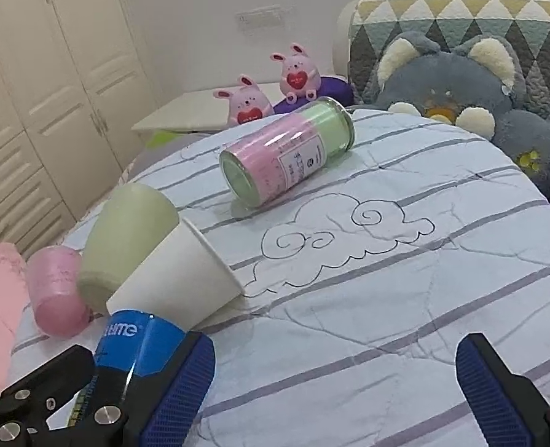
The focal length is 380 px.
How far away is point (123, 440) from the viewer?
7.0cm

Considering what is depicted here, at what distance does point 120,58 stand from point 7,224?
1073 mm

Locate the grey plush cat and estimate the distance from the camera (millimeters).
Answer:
(464, 89), 760 millimeters

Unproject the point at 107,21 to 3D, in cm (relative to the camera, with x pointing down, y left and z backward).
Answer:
(-111.5, 97.4, -176.0)

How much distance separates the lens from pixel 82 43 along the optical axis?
1.686 meters

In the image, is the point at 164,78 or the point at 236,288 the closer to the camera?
the point at 236,288

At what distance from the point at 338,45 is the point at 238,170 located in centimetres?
91.1

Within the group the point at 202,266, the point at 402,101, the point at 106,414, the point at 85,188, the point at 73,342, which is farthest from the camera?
the point at 85,188

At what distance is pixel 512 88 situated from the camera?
2.349ft

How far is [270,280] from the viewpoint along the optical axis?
29.3cm

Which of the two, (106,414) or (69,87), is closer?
(106,414)

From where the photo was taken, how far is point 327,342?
23.0cm

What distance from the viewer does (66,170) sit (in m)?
1.793

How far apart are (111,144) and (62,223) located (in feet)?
1.691

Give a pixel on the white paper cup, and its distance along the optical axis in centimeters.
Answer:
(178,280), 24.9 centimeters

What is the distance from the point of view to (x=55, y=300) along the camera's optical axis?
28.5 centimetres

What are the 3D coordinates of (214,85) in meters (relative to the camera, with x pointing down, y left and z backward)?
(-0.685, 0.315, -1.794)

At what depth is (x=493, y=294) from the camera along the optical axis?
214 millimetres

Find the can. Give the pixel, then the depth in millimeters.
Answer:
(132,345), 200 millimeters

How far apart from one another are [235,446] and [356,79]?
1057 mm
